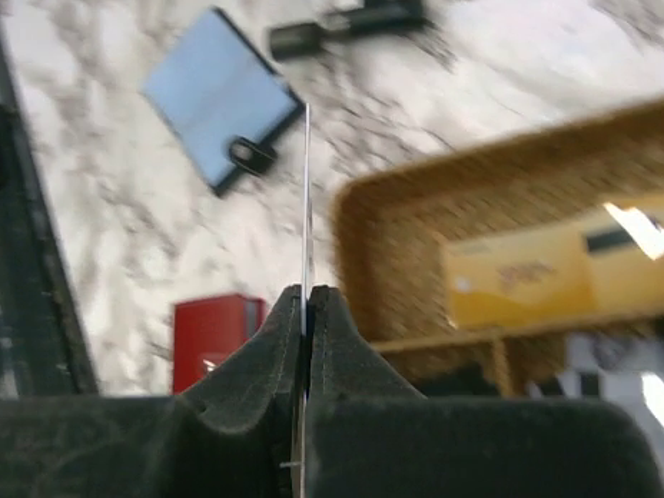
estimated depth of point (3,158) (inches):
23.4
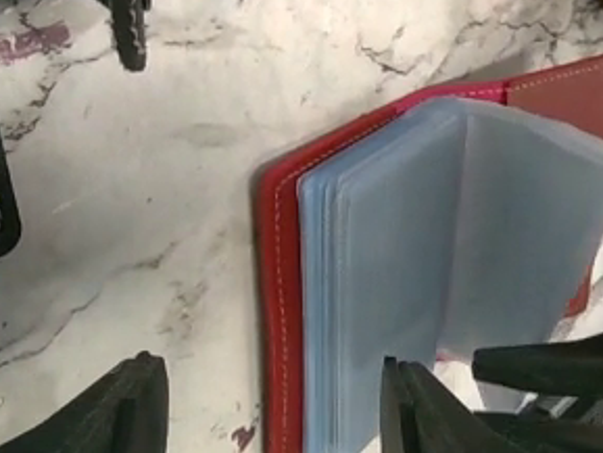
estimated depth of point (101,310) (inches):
6.7
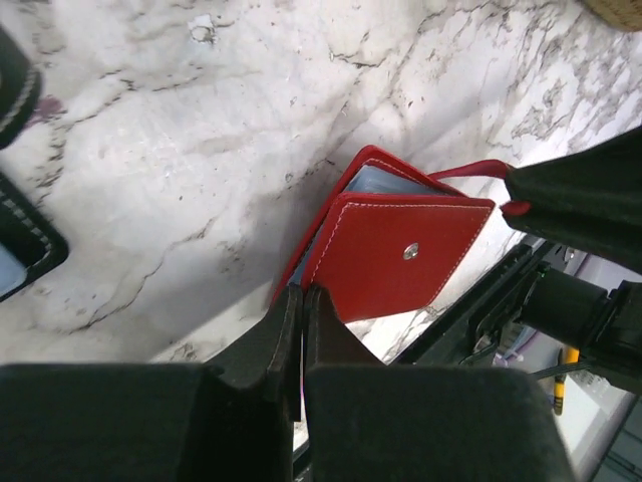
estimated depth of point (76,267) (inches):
4.3
